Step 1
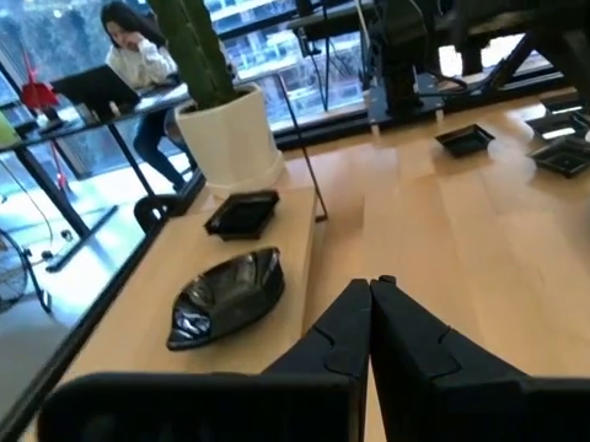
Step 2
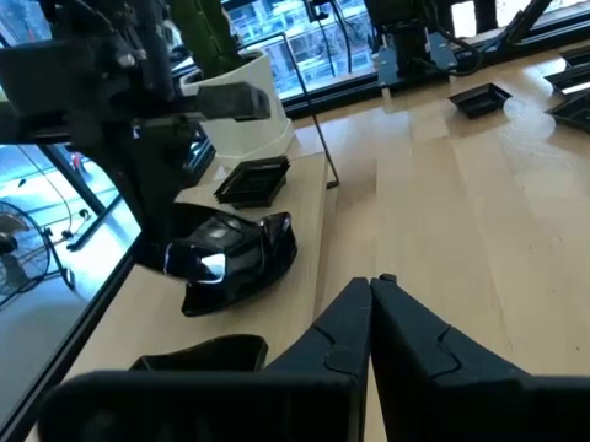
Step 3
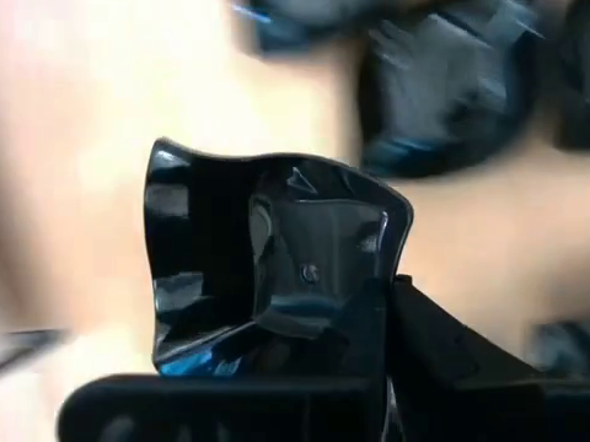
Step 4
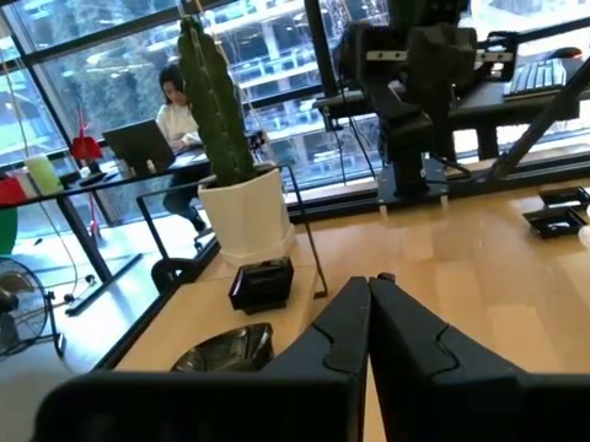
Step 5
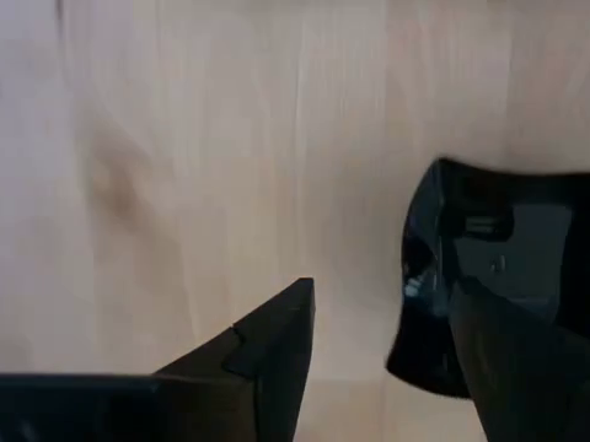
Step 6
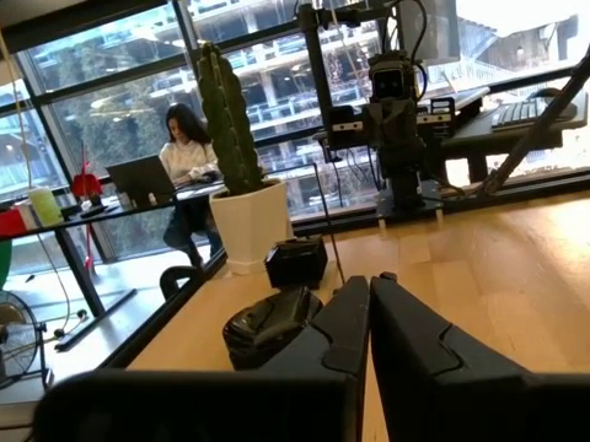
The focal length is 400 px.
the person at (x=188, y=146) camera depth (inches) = 105.8
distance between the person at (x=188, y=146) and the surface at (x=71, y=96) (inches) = 60.6
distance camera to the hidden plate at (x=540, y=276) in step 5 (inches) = 6.3
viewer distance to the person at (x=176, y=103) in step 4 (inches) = 100.6
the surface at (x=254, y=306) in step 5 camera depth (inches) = 7.8
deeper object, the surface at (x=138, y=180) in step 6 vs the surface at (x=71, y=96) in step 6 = surface at (x=71, y=96) in step 6
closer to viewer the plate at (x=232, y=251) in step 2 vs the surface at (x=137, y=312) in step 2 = plate at (x=232, y=251) in step 2
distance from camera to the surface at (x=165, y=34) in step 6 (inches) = 126.3
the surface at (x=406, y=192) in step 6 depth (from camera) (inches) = 29.2
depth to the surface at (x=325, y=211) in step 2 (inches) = 17.8
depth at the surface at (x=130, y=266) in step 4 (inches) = 126.4
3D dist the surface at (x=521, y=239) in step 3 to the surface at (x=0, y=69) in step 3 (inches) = 13.6
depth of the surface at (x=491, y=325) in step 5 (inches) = 2.9
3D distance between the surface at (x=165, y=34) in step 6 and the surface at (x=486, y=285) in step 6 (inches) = 133.0
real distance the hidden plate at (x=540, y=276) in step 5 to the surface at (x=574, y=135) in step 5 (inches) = 2.4
